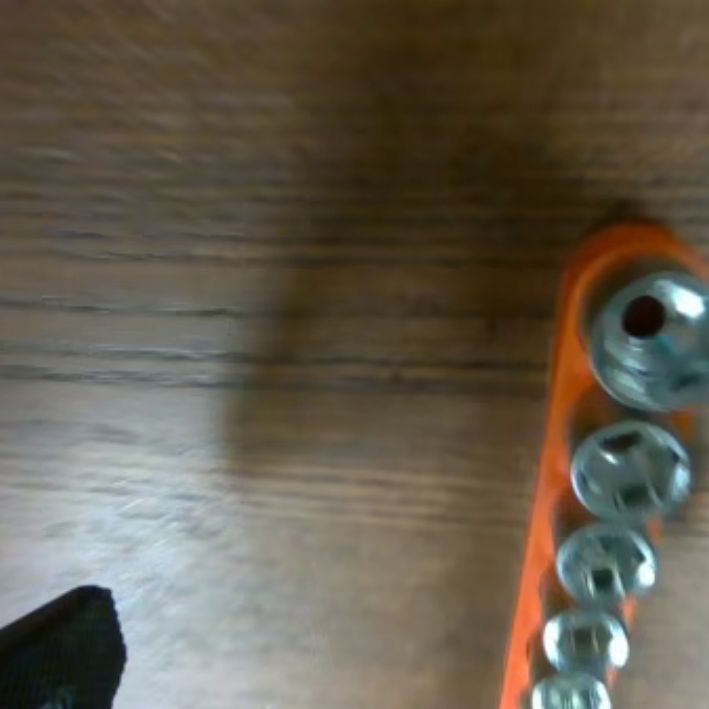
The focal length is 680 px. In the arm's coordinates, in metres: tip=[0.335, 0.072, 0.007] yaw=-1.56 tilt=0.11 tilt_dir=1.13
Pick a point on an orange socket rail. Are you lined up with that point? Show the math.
Orange socket rail: at (628, 244)
Spot straight below the gripper: (453, 539)
Gap right in the picture ≈ 0.023 m
Gap up in the picture ≈ 0.051 m
Picture right, in the arm's axes = (cos(yaw), sin(yaw)) = (cos(-1.56), sin(-1.56)) = (0.011, -1.000)
Picture up, in the arm's axes = (-sin(yaw), cos(yaw)) = (1.000, 0.011)
Move = gap right × picture right + gap up × picture up = 0.023 × (0.011, -1.000) + 0.051 × (1.000, 0.011) = (0.051, -0.022) m
New position = tip + move = (0.335, 0.072) + (0.051, -0.022) = (0.386, 0.050) m
Length of the move = √(0.051² + (-0.022)²) = 0.056 m
Lined up (within 0.02 m)? 0.056 ≥ 0.02, so no
